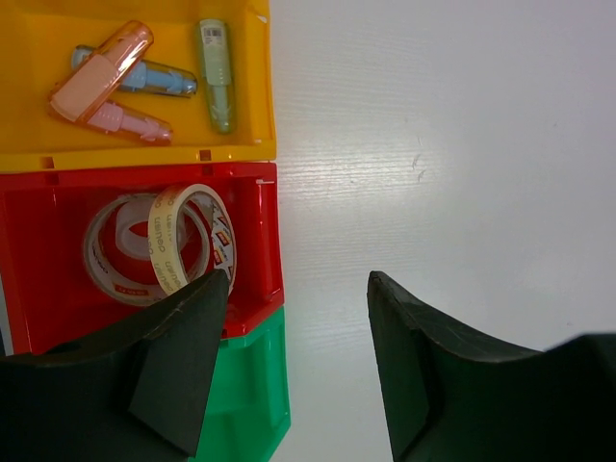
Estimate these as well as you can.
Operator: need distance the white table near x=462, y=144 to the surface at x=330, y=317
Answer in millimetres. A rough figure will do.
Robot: 218 millimeters
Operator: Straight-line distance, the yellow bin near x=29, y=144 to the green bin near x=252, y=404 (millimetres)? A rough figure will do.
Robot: 282 millimeters
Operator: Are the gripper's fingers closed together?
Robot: No, there is a gap between them.
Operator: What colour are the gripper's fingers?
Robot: The gripper's fingers are black.
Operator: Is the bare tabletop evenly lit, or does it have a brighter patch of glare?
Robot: It has a brighter patch of glare.
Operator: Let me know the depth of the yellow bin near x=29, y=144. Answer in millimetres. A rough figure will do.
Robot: 259 millimeters
